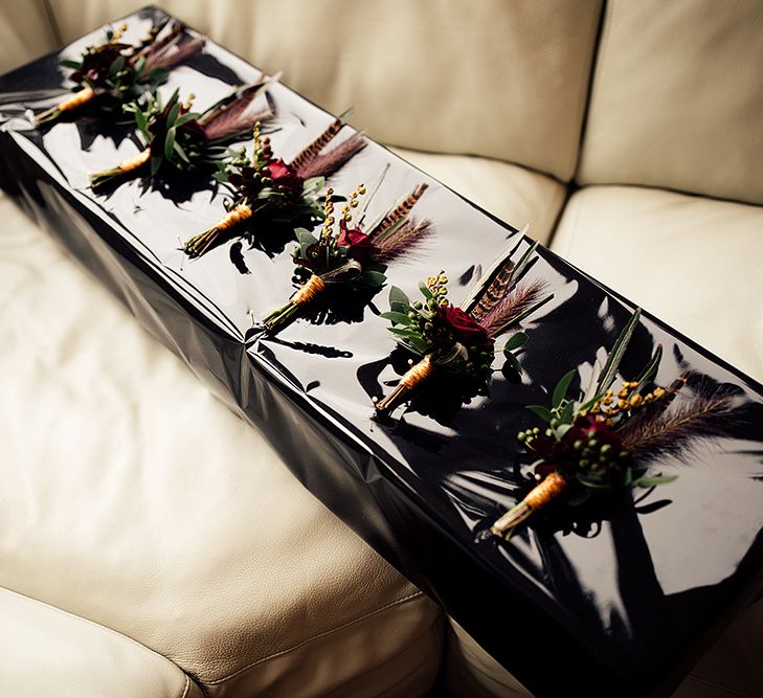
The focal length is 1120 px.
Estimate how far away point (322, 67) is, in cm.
91.6
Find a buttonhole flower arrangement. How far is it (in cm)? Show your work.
Location: (612, 433)
Edges: (491, 527), (719, 389)
Span in the image = √((719 − 491)² + (527 − 389)²) = 267 px
Physical span ≈ 14.2 cm
Distance = focal length × physical span ÷ span in the image = 1120 × 14.2 ÷ 267 = 59.6 cm
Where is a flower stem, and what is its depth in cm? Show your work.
Location: (530, 503)
Edges: (493, 533), (563, 477)
Span in the image = √((563 − 493)² + (533 − 477)²) = 90 px
Physical span ≈ 4.6 cm
Distance = focal length × physical span ÷ span in the image = 1120 × 4.6 ÷ 90 = 57.2 cm
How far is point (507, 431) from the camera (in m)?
0.620
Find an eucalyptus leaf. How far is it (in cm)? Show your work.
Location: (618, 353)
Edges: (598, 392), (640, 308)
Span in the image = √((640 − 598)² + (392 − 308)²) = 94 px
Physical span ≈ 5.3 cm
Distance = focal length × physical span ÷ span in the image = 1120 × 5.3 ÷ 94 = 63.1 cm
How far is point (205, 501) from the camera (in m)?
0.715
